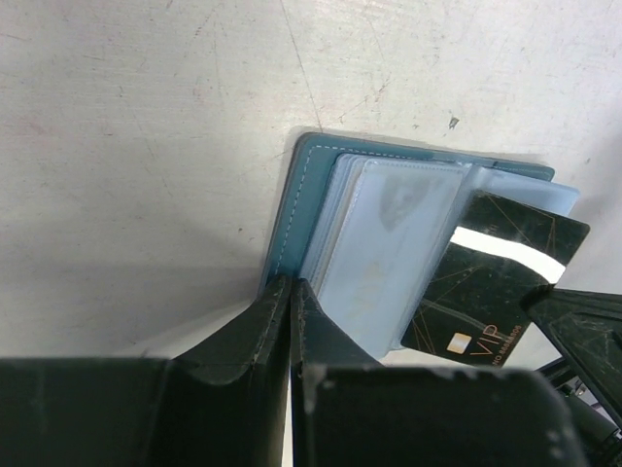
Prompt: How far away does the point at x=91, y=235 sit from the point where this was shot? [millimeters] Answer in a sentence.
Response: Looking through the camera, the point at x=91, y=235 is about 108 millimetres away.

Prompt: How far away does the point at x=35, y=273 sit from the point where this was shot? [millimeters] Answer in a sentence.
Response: Looking through the camera, the point at x=35, y=273 is about 105 millimetres away.

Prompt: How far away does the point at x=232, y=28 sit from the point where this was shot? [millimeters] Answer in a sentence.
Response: Looking through the camera, the point at x=232, y=28 is about 103 millimetres away.

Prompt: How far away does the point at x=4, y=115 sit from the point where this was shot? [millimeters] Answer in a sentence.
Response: Looking through the camera, the point at x=4, y=115 is about 86 millimetres away.

